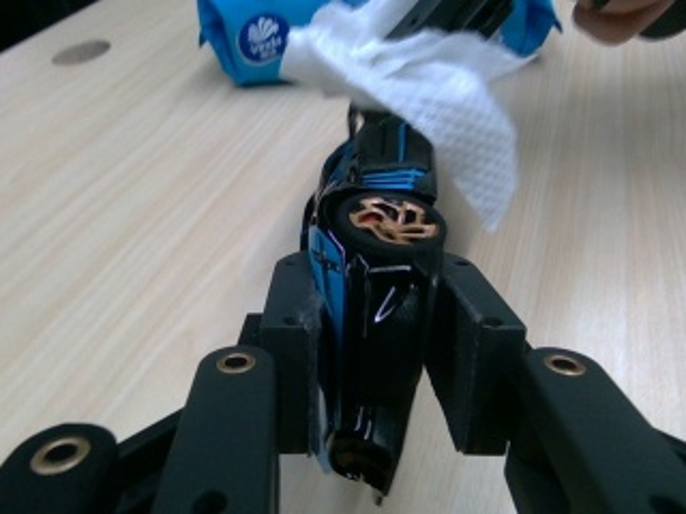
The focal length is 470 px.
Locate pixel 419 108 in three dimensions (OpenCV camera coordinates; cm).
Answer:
(1.9, -3.8, 12.0)

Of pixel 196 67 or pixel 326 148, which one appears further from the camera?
pixel 196 67

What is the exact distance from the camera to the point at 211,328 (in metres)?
0.18

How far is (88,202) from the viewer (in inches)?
9.50

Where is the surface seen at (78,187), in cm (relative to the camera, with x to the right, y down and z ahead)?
(-14.7, -3.9, 25.2)

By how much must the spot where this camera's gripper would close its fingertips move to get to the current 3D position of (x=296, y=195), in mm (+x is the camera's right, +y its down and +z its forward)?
(-29, -38, 115)

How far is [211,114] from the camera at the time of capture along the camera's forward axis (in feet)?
0.96

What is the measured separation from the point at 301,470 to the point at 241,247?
103 mm

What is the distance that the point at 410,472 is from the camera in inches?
5.41

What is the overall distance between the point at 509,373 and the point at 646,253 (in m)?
0.15

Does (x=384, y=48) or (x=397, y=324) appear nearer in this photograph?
(x=397, y=324)

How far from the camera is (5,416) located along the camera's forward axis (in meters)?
0.16

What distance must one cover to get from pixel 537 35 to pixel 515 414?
0.28m

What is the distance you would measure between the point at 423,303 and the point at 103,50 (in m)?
0.42

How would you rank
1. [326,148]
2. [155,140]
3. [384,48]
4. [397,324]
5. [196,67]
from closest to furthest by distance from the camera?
[397,324]
[384,48]
[326,148]
[155,140]
[196,67]

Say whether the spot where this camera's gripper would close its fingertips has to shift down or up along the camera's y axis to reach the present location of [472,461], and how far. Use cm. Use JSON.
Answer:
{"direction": "down", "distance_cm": 5.3}

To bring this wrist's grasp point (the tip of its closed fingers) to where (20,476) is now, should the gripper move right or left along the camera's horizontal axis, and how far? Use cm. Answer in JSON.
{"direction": "left", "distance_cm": 4.2}

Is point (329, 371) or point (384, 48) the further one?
point (384, 48)

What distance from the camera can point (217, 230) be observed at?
0.22 m

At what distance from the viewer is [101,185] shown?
0.25 metres

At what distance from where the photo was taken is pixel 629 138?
23.7 cm

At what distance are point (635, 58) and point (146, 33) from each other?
0.38 m

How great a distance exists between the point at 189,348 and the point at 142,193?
0.354 ft

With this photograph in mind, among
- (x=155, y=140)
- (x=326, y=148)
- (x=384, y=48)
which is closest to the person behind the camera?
(x=384, y=48)

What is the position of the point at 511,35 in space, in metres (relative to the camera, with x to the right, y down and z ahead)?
(0.101, -0.133, 0.280)

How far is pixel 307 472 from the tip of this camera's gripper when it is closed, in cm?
6.5

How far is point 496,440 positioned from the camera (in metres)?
0.07
